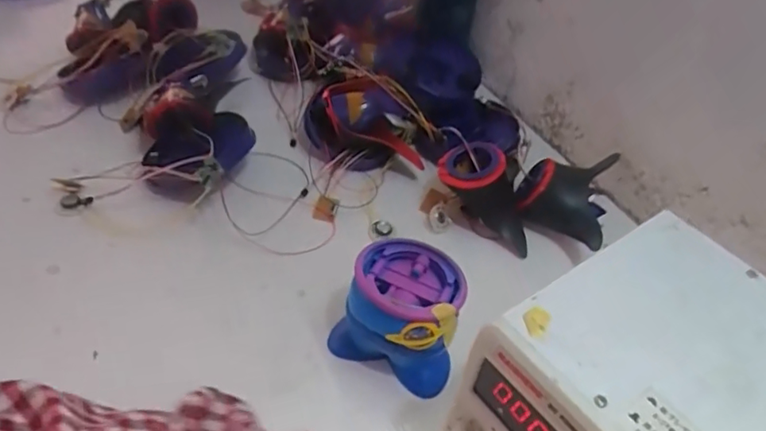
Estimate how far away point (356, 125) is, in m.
0.574
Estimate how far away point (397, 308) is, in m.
0.402
